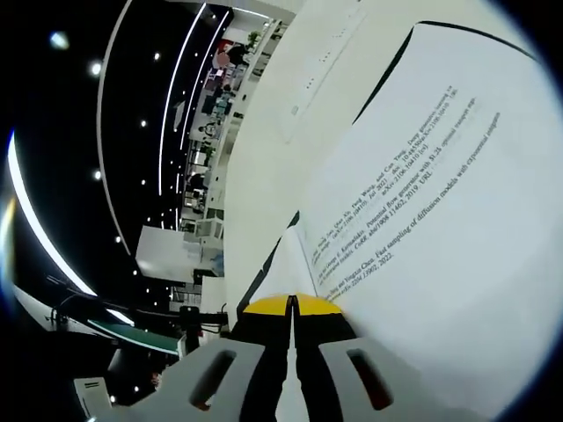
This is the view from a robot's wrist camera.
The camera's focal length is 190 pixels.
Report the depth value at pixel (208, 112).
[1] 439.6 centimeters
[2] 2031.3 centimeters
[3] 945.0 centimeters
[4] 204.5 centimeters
[1] 439.6 centimeters

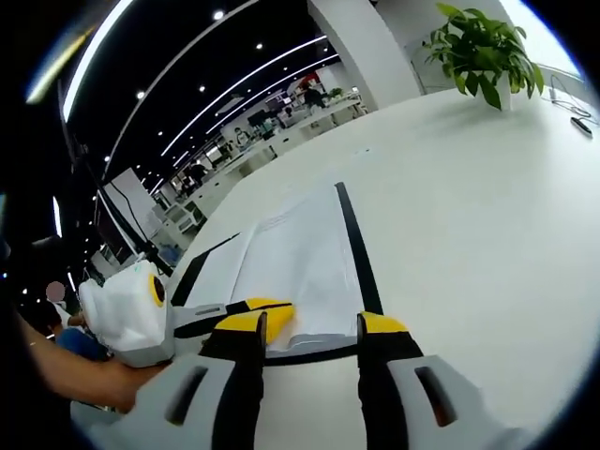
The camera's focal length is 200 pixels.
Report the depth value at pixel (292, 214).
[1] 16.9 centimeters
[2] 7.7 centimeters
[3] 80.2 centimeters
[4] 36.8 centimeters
[4] 36.8 centimeters

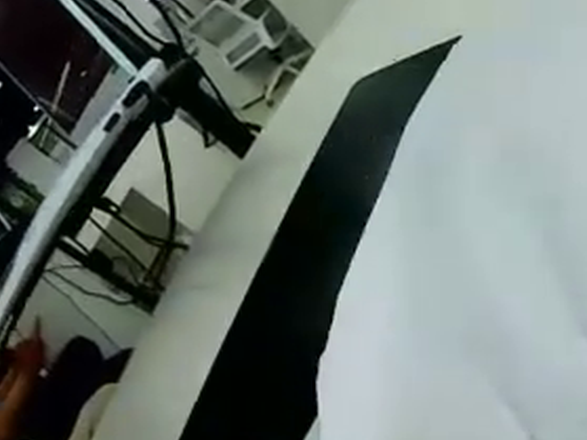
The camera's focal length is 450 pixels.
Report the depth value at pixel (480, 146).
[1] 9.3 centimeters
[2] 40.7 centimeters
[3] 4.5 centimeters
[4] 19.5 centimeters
[4] 19.5 centimeters

